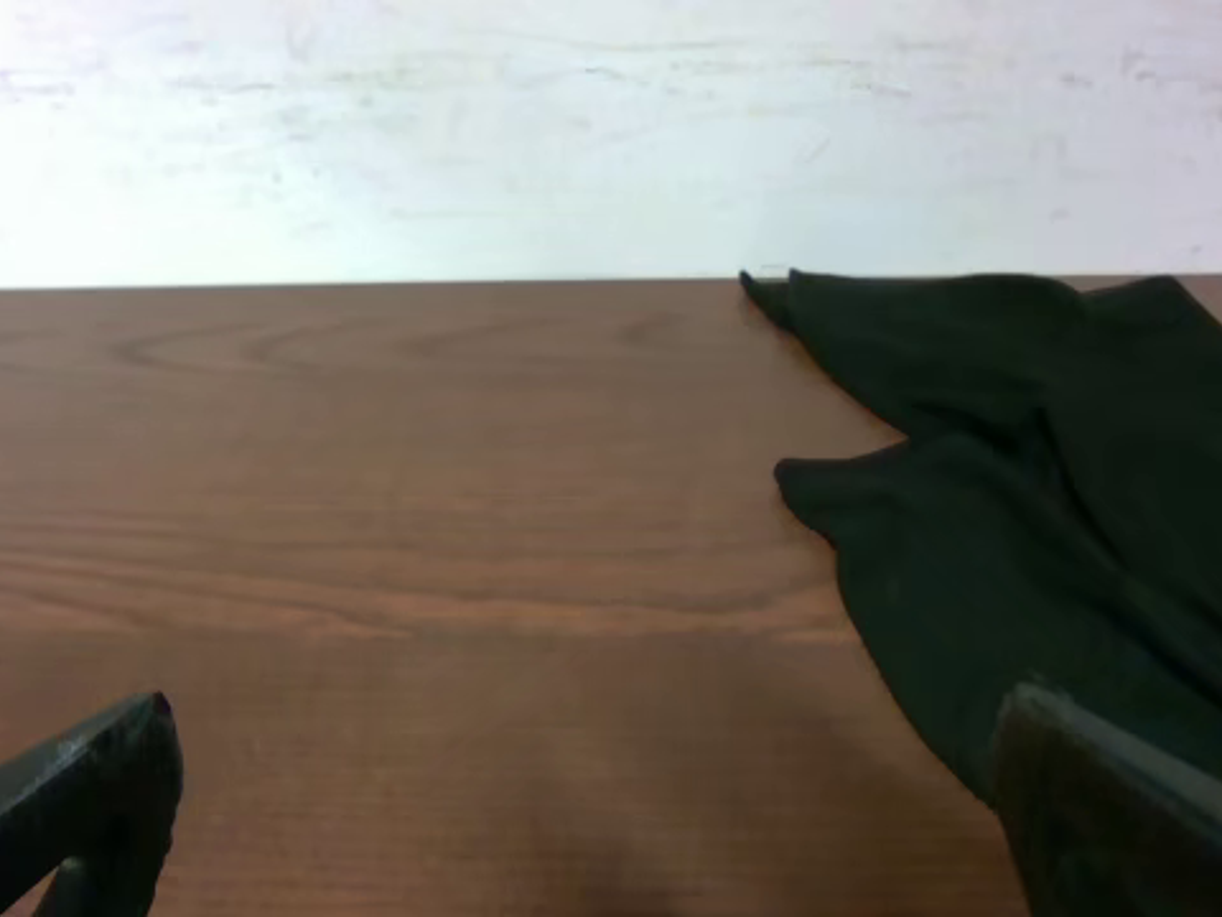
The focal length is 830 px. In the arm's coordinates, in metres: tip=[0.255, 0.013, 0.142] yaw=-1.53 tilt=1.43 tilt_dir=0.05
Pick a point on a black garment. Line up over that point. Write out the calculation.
Black garment: at (1121, 536)
Going straight down, the gripper lands: below the picture
Gap right in the picture ~ 0.207 m
Gap up in the picture ~ 0.197 m
Picture right, in the arm's axes = (cos(yaw), sin(yaw)) = (cos(-1.53), sin(-1.53)) = (0.041, -0.999)
Picture up, in the arm's axes = (-sin(yaw), cos(yaw)) = (0.999, 0.041)
Move = gap right * picture right + gap up * picture up = 0.207 * (0.041, -0.999) + 0.197 * (0.999, 0.041) = (0.205, -0.199) m
Goal = tip + move = (0.255, 0.013) + (0.205, -0.199) = (0.460, -0.186) m
Distance to move = sqrt(0.205**2 + (-0.199)**2) = 0.286 m
Already lined up (within 0.02 m)? 0.286 >= 0.02, so no
